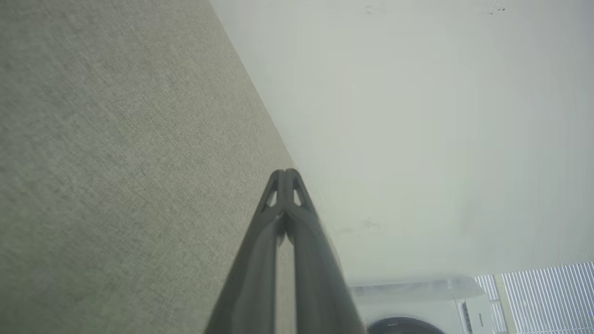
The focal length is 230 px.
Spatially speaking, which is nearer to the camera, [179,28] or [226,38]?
[179,28]

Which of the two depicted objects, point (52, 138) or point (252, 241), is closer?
point (252, 241)

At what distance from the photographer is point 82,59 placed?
0.14 m

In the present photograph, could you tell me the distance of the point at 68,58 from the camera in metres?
0.14

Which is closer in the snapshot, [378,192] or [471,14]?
[471,14]

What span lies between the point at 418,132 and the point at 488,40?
270 mm

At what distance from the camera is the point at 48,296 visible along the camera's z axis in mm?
106

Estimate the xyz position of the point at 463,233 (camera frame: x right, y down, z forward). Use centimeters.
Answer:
(70.1, 31.3, 93.5)

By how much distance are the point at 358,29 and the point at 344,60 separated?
7.3cm

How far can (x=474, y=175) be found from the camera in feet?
2.48

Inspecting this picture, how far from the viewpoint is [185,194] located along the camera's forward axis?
7.75 inches

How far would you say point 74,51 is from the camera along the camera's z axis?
0.461ft

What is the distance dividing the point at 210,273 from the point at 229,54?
31.3 cm

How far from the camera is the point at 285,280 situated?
320 mm

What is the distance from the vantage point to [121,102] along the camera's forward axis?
6.45 inches

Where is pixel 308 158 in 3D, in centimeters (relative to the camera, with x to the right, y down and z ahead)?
(4.2, -0.1, 75.5)

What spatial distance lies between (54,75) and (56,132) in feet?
0.12

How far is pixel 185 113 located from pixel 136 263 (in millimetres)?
136

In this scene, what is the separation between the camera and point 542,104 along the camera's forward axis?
0.59 m

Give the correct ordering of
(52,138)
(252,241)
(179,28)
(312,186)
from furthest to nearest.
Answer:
(312,186)
(179,28)
(52,138)
(252,241)

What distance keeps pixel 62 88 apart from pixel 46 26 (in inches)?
1.58

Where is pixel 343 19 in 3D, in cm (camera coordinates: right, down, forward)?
(10.9, -31.9, 51.9)

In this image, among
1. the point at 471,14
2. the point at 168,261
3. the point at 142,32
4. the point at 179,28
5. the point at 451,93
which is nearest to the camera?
the point at 168,261
